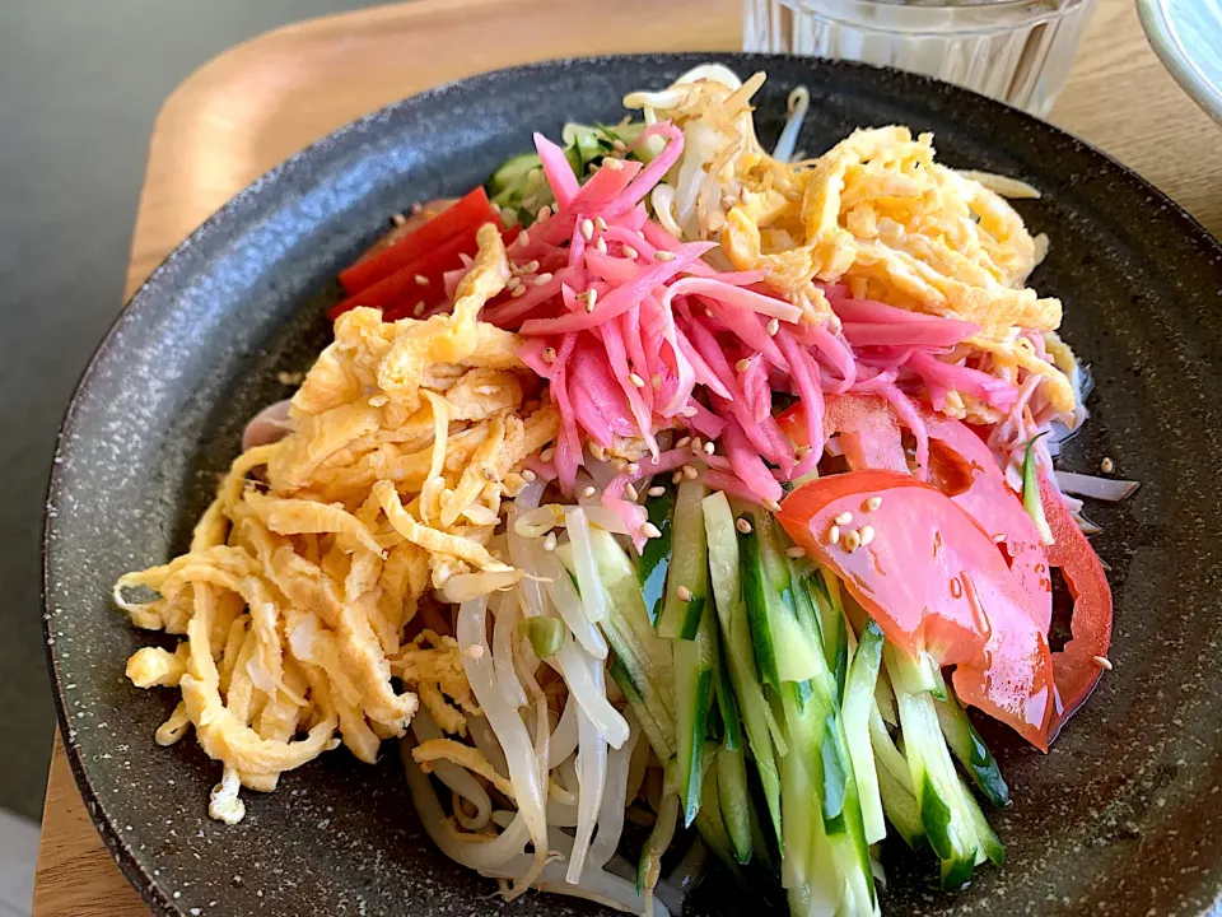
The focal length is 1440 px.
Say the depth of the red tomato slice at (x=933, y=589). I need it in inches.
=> The distance between the lens and the red tomato slice at (x=933, y=589) is 9.8 in.
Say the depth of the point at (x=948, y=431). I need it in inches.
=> The distance between the lens and the point at (x=948, y=431) is 10.7 in.
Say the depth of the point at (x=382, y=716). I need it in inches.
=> The distance between the lens and the point at (x=382, y=716) is 10.3 in.
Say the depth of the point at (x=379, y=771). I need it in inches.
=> The distance between the lens and the point at (x=379, y=771) is 10.7 in.
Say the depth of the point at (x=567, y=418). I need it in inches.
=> The distance between the lens and the point at (x=567, y=418) is 10.3 in.
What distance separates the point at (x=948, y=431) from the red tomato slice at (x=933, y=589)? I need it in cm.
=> Between the point at (x=948, y=431) and the red tomato slice at (x=933, y=589), the distance is 3.6 cm.
